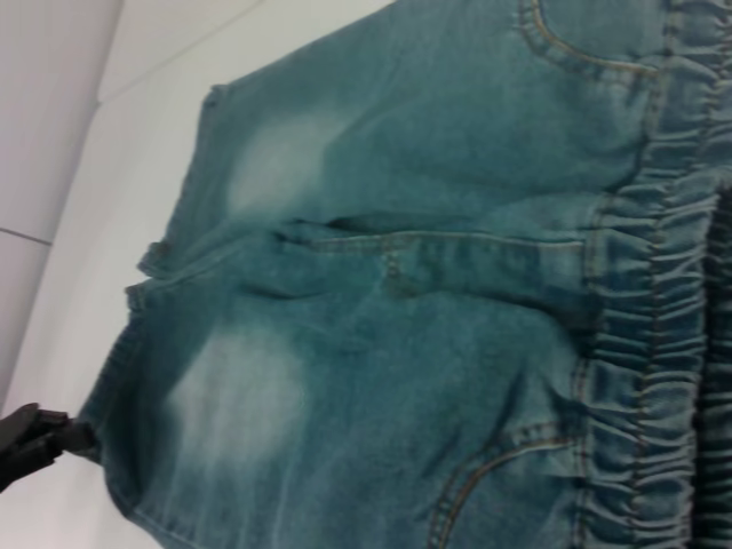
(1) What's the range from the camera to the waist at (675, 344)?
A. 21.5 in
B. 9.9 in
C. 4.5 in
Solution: B
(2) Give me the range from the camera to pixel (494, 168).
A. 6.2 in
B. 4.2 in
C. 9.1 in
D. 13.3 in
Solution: D
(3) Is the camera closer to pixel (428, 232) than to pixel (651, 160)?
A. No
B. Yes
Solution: A
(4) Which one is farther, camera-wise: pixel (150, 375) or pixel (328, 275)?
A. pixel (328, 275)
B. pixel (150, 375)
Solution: B
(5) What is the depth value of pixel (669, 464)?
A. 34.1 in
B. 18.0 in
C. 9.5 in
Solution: C
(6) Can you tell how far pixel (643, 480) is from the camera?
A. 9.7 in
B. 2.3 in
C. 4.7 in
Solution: A
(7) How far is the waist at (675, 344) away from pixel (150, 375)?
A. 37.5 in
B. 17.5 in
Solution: B
